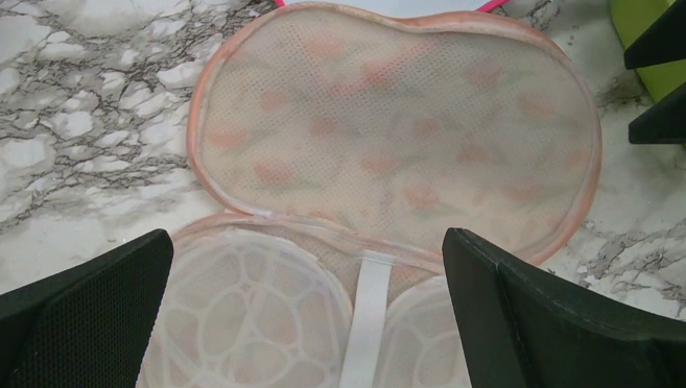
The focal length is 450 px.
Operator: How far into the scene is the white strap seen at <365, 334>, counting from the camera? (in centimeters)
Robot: Roughly 31.4 centimeters.
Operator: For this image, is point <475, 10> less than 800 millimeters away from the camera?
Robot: Yep.
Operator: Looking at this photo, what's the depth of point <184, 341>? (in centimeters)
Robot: Roughly 32.0 centimeters.
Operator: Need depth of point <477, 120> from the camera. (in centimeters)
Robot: Roughly 34.6 centimeters.
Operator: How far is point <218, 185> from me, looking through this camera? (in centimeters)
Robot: Roughly 35.0 centimeters.
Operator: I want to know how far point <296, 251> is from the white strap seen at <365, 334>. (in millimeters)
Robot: Roughly 74 millimeters.
